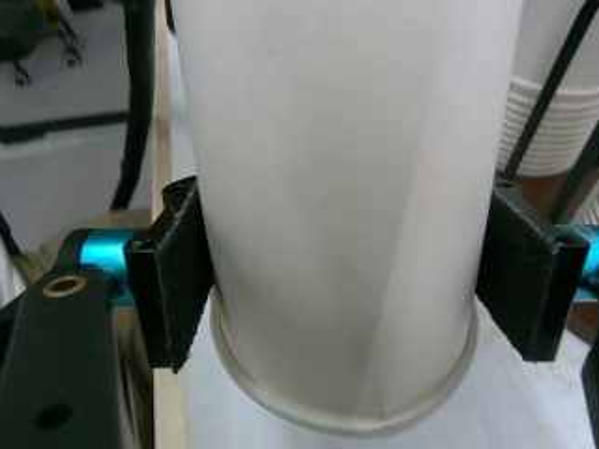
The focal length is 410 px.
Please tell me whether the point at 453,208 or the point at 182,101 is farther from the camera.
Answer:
the point at 182,101
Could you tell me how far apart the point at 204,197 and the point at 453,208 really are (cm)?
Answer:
roughly 4.8 cm
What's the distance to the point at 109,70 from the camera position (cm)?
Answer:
roughly 145.4 cm
